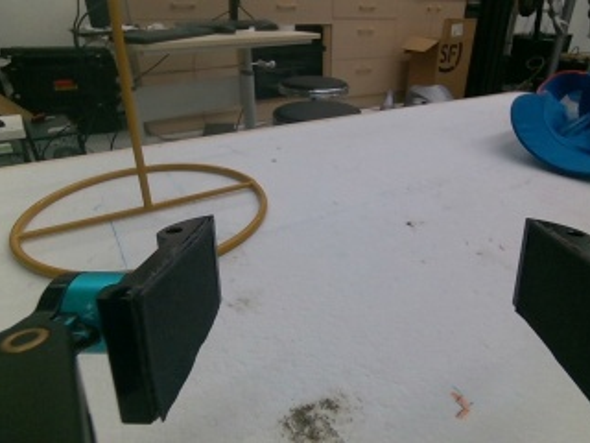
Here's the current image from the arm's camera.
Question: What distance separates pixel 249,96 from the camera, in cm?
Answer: 203.1 centimetres

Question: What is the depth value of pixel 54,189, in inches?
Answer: 12.9 inches

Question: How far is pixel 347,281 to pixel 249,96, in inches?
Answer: 76.7 inches

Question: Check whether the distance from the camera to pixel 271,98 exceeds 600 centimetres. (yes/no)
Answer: no

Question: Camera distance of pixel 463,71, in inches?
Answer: 118.8 inches

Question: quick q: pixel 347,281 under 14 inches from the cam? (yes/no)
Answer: yes

